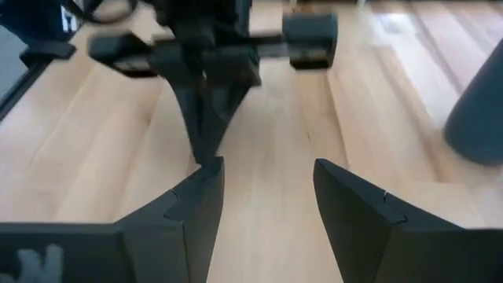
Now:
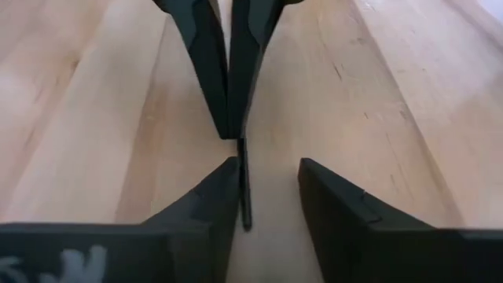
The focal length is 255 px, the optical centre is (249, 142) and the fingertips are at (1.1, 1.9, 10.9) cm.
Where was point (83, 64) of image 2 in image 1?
[153, 120]
